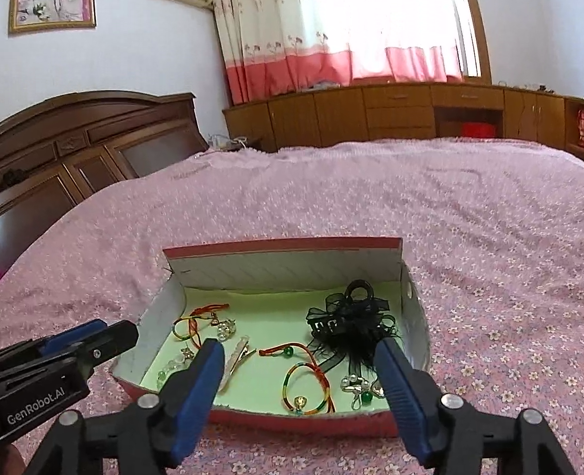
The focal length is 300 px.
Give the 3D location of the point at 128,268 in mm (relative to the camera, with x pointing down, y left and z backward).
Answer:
(53, 320, -513)

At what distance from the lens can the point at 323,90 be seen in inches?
80.58

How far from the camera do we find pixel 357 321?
0.806 ft

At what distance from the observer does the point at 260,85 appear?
7.460ft

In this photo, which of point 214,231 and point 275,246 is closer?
point 275,246

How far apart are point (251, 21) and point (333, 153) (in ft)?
6.09

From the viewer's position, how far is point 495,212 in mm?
394

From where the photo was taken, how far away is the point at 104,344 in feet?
0.44

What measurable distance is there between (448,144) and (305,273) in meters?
1.04

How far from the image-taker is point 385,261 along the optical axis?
0.28 m

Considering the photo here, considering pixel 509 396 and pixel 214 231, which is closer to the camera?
pixel 509 396

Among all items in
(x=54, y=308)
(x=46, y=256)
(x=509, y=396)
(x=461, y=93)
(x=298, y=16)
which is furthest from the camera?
(x=298, y=16)

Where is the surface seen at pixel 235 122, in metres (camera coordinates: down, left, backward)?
(-0.972, 0.476, -2.330)

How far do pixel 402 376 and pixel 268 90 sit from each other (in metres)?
2.58

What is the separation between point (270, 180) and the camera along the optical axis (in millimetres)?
763

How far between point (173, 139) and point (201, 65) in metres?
0.85

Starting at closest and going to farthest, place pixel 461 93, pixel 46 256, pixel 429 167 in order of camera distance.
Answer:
pixel 46 256, pixel 429 167, pixel 461 93

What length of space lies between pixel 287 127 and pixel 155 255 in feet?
6.38

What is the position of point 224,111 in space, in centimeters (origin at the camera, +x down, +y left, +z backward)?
(-106.9, 56.3, -230.3)

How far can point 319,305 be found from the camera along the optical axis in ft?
1.01

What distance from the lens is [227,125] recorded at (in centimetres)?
235.0

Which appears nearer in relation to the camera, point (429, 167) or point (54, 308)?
point (54, 308)

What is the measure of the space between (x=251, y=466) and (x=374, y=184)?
1.708 ft
